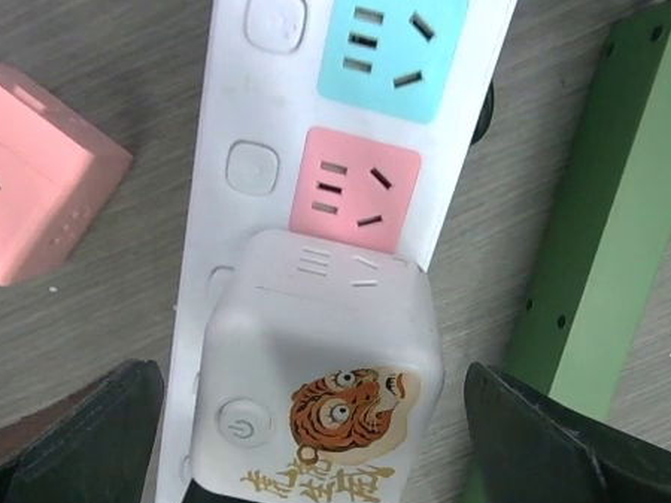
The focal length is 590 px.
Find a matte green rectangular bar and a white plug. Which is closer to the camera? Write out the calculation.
Matte green rectangular bar: pixel (667, 60), depth ≈ 20.9 cm
White plug: pixel (321, 379), depth ≈ 12.8 cm
Depths: 12.8 < 20.9
Answer: white plug
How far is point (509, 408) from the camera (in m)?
0.118
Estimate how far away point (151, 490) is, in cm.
28.6
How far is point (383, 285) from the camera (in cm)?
14.5
